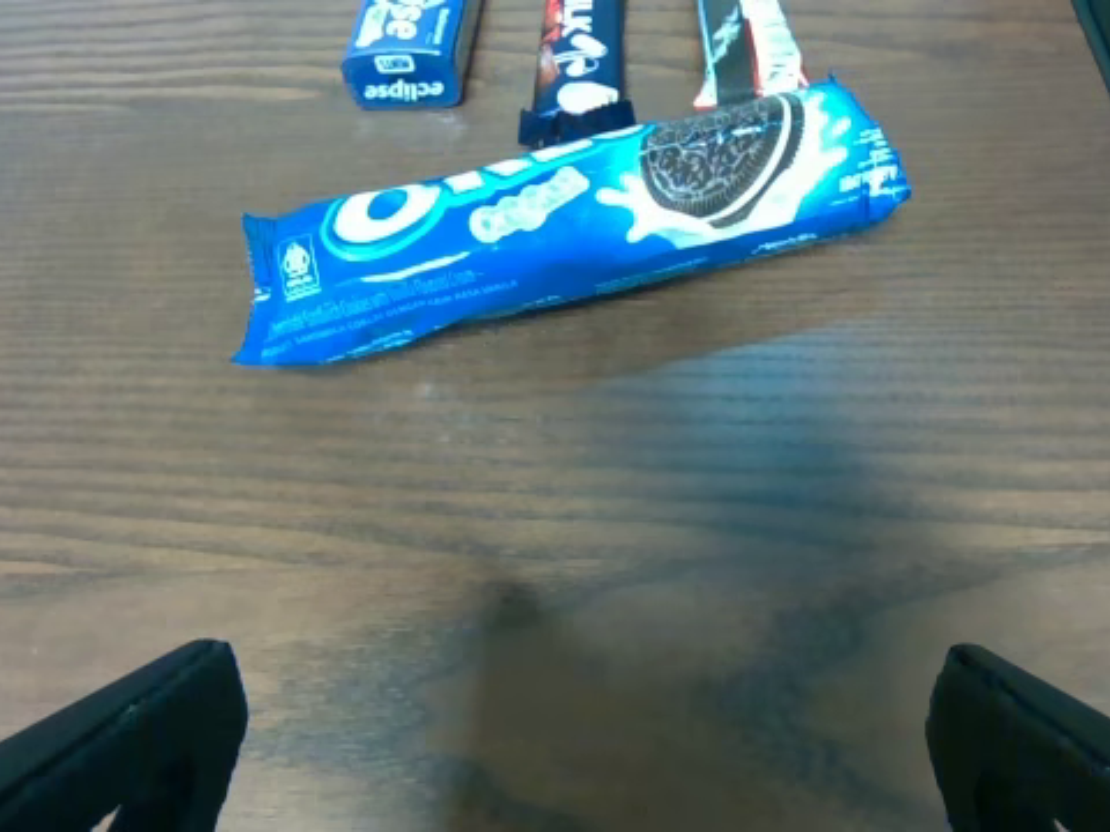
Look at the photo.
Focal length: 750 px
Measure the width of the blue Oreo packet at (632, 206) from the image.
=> Roughly 40mm.
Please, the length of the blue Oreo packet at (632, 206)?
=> Roughly 170mm.
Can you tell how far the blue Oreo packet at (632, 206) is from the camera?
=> Roughly 193mm.
